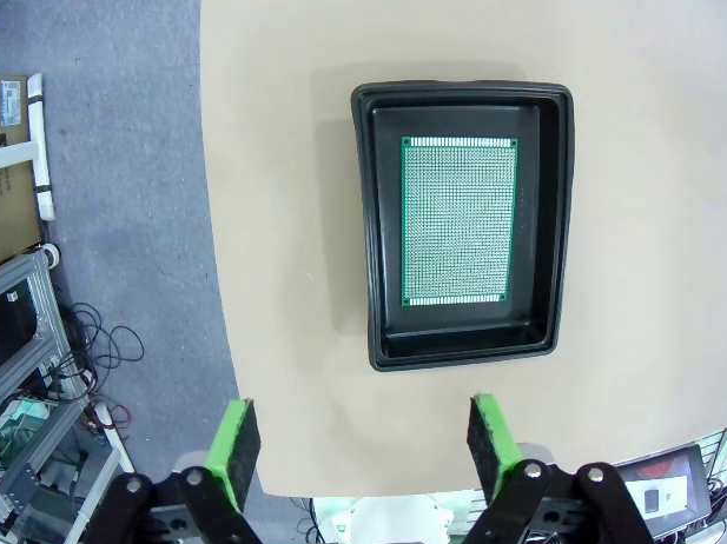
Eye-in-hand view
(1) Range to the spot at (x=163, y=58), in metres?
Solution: 0.995m
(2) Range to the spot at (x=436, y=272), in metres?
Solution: 0.299m
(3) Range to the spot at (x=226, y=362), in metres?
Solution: 1.343m
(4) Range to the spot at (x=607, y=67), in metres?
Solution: 0.246m
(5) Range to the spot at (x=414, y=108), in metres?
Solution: 0.256m
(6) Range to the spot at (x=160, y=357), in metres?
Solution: 1.338m
